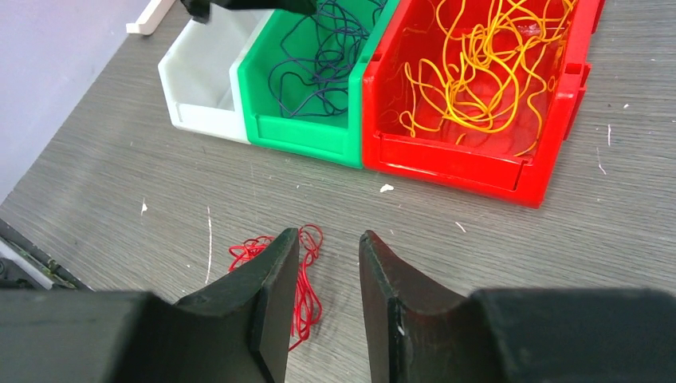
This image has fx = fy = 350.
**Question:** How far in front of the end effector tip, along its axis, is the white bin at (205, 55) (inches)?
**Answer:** 11.2 inches.

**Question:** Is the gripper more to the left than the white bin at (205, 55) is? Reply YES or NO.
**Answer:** NO

